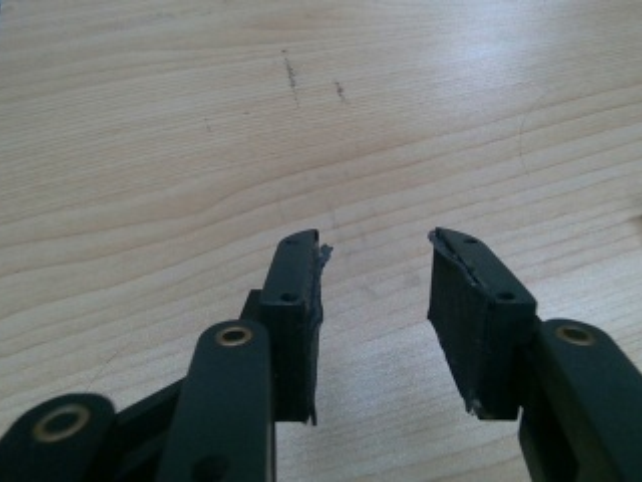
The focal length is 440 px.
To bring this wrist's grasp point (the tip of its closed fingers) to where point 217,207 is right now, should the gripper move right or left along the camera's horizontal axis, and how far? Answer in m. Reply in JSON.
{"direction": "left", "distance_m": 0.054}

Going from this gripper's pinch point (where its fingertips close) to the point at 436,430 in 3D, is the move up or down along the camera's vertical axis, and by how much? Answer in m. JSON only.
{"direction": "down", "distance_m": 0.055}

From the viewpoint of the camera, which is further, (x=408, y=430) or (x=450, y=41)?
(x=450, y=41)

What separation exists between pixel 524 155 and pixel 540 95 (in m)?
0.04

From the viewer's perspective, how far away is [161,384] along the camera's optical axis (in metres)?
0.14

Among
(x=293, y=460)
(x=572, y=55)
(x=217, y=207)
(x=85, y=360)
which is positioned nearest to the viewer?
(x=293, y=460)

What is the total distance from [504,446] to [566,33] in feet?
0.67

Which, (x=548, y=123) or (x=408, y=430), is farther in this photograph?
(x=548, y=123)

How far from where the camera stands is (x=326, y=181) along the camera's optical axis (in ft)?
0.59

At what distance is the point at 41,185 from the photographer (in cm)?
18.9

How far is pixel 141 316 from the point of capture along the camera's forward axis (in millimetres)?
155

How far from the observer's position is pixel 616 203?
0.17 m

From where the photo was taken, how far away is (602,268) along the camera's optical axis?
15.2 cm

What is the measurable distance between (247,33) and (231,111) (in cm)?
5.8

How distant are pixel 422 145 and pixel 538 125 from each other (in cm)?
5.3

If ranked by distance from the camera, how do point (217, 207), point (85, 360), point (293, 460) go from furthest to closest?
point (217, 207), point (85, 360), point (293, 460)

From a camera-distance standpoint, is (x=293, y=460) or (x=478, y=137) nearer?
(x=293, y=460)

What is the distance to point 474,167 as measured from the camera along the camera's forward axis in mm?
179

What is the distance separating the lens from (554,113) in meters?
0.19

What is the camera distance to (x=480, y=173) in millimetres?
177

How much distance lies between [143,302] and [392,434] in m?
0.10

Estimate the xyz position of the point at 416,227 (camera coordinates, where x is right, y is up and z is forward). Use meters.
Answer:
(0.037, 0.005, 0.166)

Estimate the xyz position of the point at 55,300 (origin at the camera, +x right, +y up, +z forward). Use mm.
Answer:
(-97, -22, 161)

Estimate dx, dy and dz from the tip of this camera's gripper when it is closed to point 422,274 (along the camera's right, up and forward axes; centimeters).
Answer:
(2.4, -1.0, 4.4)

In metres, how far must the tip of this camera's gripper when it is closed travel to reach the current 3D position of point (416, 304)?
0.05

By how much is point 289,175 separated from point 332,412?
9.5 centimetres

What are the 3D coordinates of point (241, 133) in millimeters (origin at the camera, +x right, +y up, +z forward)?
(-35, 48, 196)
